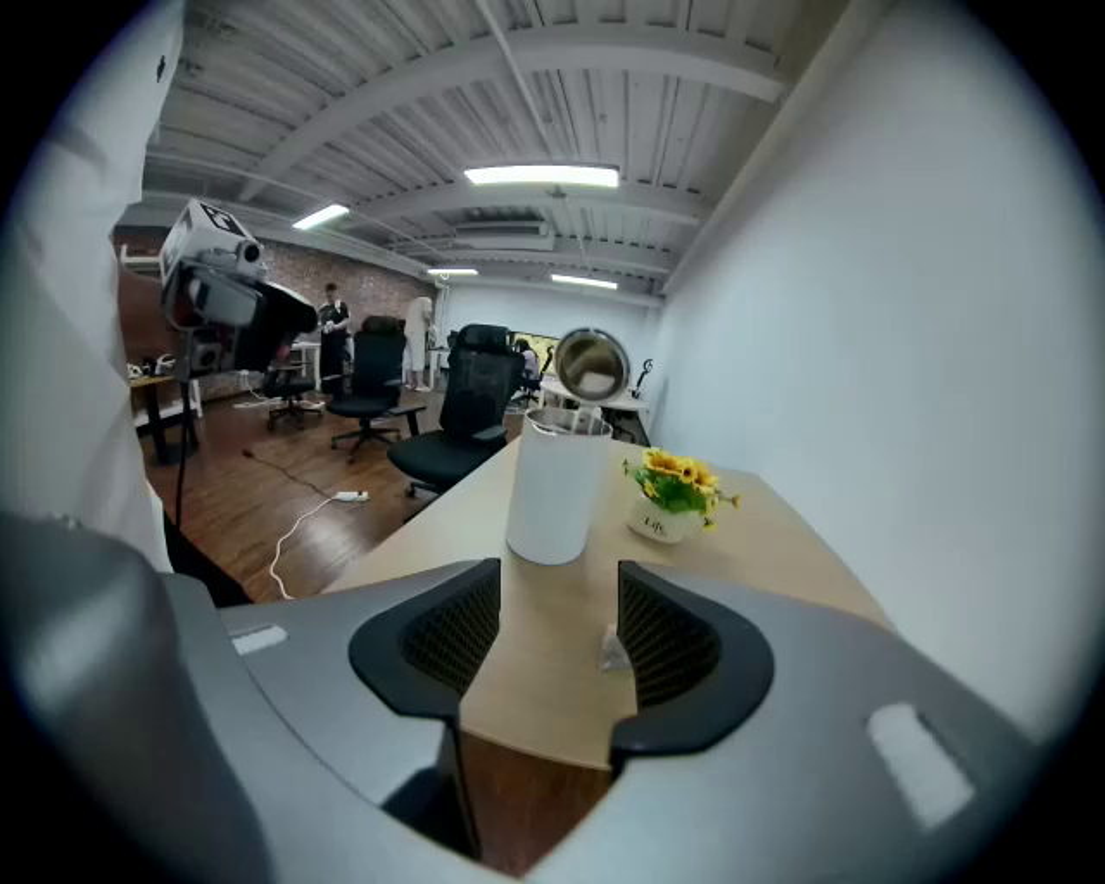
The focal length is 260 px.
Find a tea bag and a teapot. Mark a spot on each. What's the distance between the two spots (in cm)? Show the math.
Tea bag: pixel (613, 648), depth ≈ 26.1 cm
Teapot: pixel (556, 492), depth ≈ 35.6 cm
Offset across the image ≈ 19.1 cm
Depth offset = 35.6 − 26.1 = 9.5 cm
Straight-line distance = √(offset across the image² + depth offset²) = √(19.1² + 9.5²) = 21.3 cm
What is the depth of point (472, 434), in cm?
155.3
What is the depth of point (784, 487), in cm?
81.2
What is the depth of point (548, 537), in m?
0.376
